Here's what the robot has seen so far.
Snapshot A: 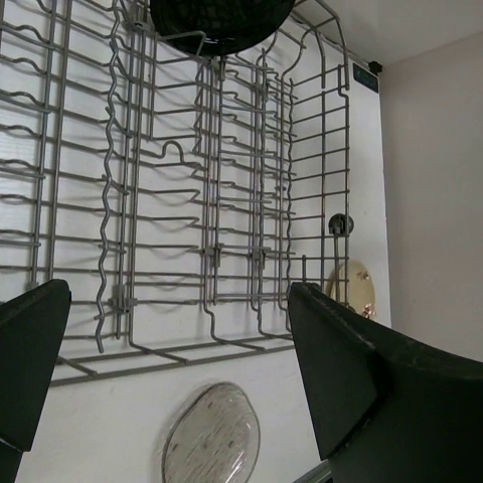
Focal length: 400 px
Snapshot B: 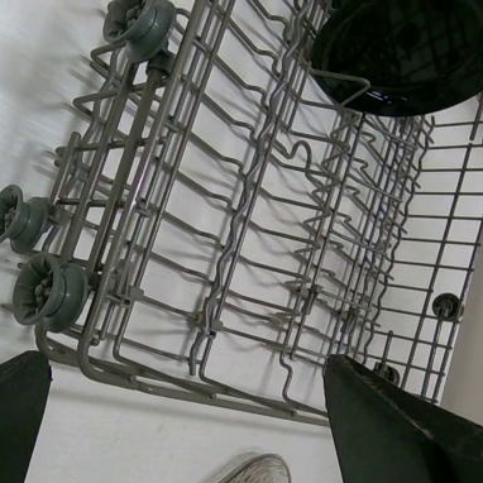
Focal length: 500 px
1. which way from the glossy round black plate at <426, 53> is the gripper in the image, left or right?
left
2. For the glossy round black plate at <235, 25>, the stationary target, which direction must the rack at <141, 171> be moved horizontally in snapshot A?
right
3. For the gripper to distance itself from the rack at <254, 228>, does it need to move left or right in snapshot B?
left
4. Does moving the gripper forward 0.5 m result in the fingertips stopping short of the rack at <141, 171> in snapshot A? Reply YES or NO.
NO
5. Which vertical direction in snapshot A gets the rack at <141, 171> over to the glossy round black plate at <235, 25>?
up
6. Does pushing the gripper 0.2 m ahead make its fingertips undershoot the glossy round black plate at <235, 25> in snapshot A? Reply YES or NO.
YES
